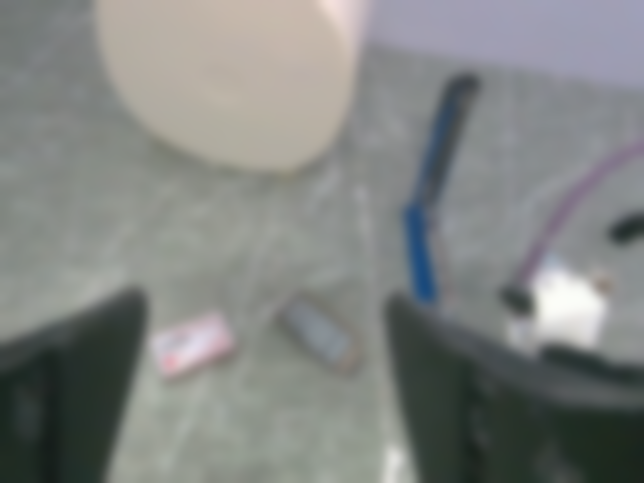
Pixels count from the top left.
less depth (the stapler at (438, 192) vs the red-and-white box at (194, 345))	red-and-white box
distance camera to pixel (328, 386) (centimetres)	41.2
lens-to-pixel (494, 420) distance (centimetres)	7.6
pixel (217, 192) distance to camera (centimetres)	48.0
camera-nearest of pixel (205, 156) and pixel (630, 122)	pixel (205, 156)
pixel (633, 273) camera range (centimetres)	58.3
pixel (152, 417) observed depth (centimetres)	35.8
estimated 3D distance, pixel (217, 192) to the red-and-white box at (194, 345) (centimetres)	17.9
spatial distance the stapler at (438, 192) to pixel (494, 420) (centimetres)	45.4
